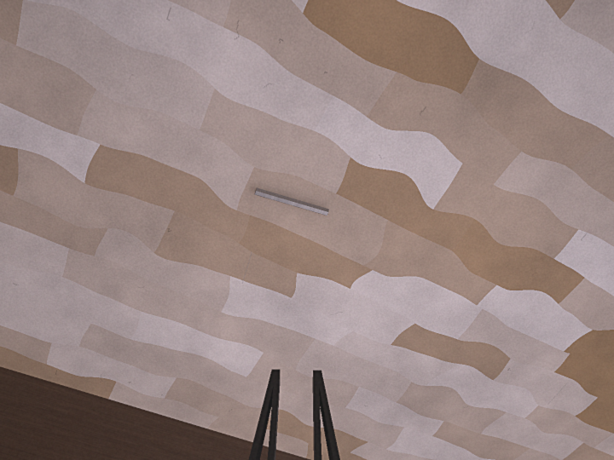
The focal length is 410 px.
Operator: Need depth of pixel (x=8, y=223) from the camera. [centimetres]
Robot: approximately 21.0 cm
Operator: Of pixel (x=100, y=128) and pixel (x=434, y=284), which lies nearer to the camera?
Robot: pixel (x=100, y=128)
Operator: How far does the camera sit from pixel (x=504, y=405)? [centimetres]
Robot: approximately 28.4 cm
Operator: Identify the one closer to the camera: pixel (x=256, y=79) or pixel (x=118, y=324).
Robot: pixel (x=256, y=79)
